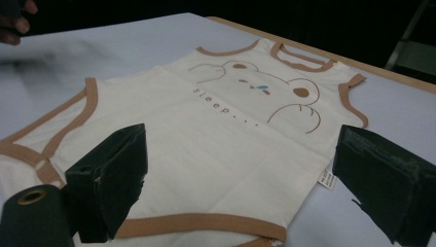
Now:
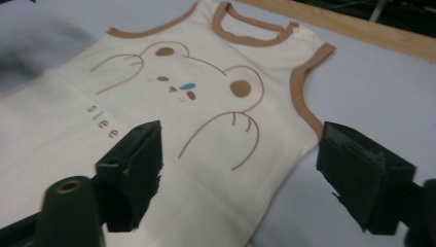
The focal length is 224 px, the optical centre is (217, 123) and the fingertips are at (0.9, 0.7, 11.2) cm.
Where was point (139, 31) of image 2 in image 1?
[218, 52]
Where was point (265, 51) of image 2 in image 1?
[315, 74]
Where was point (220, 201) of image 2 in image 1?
[302, 147]
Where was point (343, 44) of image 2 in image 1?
[370, 77]
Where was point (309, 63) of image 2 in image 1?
[349, 83]
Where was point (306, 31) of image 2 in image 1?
[343, 65]
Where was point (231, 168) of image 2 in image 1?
[305, 132]
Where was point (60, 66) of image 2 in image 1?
[166, 64]
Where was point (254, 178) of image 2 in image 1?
[323, 138]
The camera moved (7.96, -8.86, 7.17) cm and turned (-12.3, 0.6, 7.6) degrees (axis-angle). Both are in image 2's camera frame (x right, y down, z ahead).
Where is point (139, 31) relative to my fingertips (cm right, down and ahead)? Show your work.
Match in image 1: (218, 52)
Lens distortion: small
Without the rotation = (218, 52) rotated by (12.3, -0.6, -7.6) degrees = (202, -5)
Disparity in x = 202 - 139 = 63 px
Pixels from centre = 202 - 217 = -15 px
Depth = (focal length · move right - pixels from centre · move ahead) / disparity = (224 · 7.96 - (-15) · 7.17) / 63 = (1783.04 - (-107.55)) / 63 = 1890.59 / 63 = 30.0 cm
Right of the camera = (x - centre x) · depth / focal length = (139 - 217) · 30.0 / 224 = -10.4 cm
Down from the camera = (y - centre y) · depth / focal length = (31 - 123) · 30.0 / 224 = -12.3 cm
From the fingertips = (right, down, depth) - fingertips = (-10.4, -12.3, 30.0) - (0.9, 0.7, 11.2) = (-11.3, -13.0, 18.8) cm
Between the fingers? no
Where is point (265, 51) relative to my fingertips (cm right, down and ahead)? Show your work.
Match in image 1: (315, 74)
Lens distortion: small
Without the rotation = (315, 74) rotated by (12.3, -0.6, -7.6) degrees = (309, 7)
Disparity in x = 309 - 265 = 44 px
Pixels from centre = 309 - 217 = 92 px
Depth = (focal length · move right - pixels from centre · move ahead) / disparity = (224 · 7.96 - 92 · 7.17) / 44 = (1783.04 - 659.64) / 44 = 1123.4 / 44 = 25.5 cm
Right of the camera = (x - centre x) · depth / focal length = (265 - 217) · 25.5 / 224 = 5.5 cm
Down from the camera = (y - centre y) · depth / focal length = (51 - 123) · 25.5 / 224 = -8.2 cm
From the fingertips = (right, down, depth) - fingertips = (5.5, -8.2, 25.5) - (0.9, 0.7, 11.2) = (4.6, -8.9, 14.3) cm
Between the fingers? no
